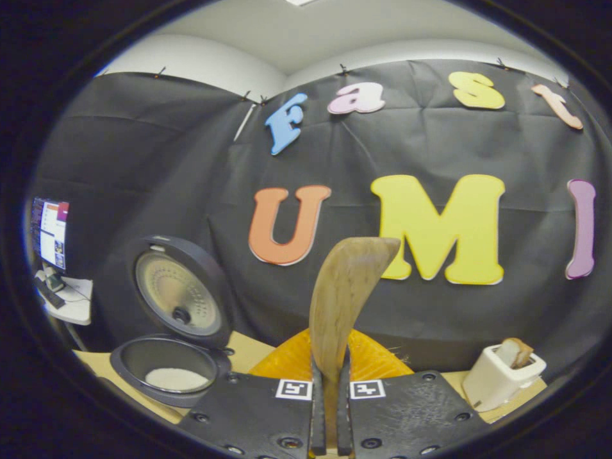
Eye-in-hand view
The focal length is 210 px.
Prompt: Looking at this photo, what's the depth of the surface at 396,276? A rough figure will do.
Response: Approx. 469 millimetres

Prompt: Please report the distance between the lens and the surface at 464,268. A rough figure will do.
Response: Approx. 373 millimetres

Prompt: Depth to the surface at 249,356, please. A rough figure will do.
Response: Approx. 537 millimetres

